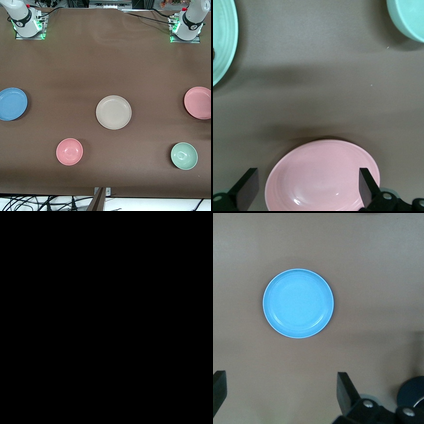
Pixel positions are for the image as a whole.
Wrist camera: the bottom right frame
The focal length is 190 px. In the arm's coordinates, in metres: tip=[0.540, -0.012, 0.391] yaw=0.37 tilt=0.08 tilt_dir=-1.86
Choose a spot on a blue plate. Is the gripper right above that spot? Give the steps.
Blue plate: at (298, 302)
Going straight down, the gripper lands at: (296, 305)
Offset right in the image ≈ 0.004 m
Offset up in the image ≈ 0.007 m
Image right, in the arm's axes = (cos(yaw), sin(yaw)) = (cos(0.37), sin(0.37)) = (0.932, 0.362)
Image up, in the arm's axes = (-sin(yaw), cos(yaw)) = (-0.362, 0.932)
Move = offset right × image right + offset up × image up = 0.004 × (0.932, 0.362) + 0.007 × (-0.362, 0.932) = (0.001, 0.008) m
Target = tip + move = (0.540, -0.012) + (0.001, 0.008) = (0.541, -0.004) m
Length of the move = √(0.001² + 0.008²) = 0.008 m
Lined up (within 0.02 m)? 0.008 < 0.02, so yes
